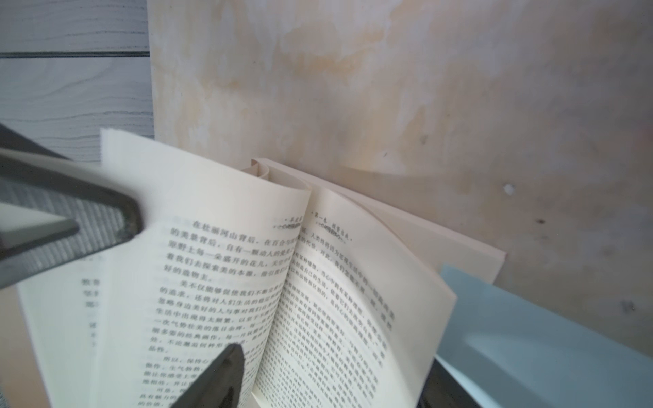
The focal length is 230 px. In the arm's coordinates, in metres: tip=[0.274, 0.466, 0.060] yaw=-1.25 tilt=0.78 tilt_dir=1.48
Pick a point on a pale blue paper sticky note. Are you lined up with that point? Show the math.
Pale blue paper sticky note: at (530, 336)
Where the gripper would land if lowered straight down: (358, 325)
Error right in the image ≈ 0.058 m
Error up in the image ≈ 0.011 m (measured in the arm's xy plane; from this camera angle, the point appears below the landing spot)
Image right, in the arm's axes = (cos(yaw), sin(yaw)) = (cos(-1.25), sin(-1.25)) = (0.315, -0.949)
Image up, in the arm's axes = (-sin(yaw), cos(yaw)) = (0.949, 0.315)
Move = error right · image right + error up · image up = 0.058 · (0.315, -0.949) + 0.011 · (0.949, 0.315) = (0.029, -0.052) m
Target = tip + move = (0.274, 0.466) + (0.029, -0.052) = (0.303, 0.414) m
Distance to move = √(0.029² + (-0.052)²) = 0.060 m
Lined up (within 0.02 m)? 0.060 ≥ 0.02, so no
